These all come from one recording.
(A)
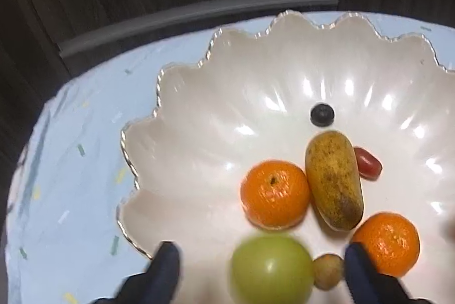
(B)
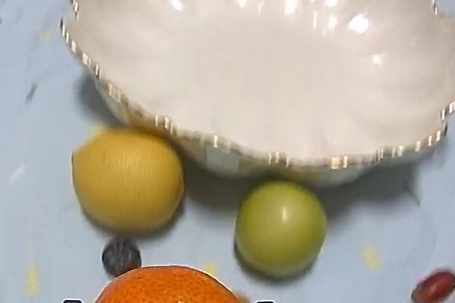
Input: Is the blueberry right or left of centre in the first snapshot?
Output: right
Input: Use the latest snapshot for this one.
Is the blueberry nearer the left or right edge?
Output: left
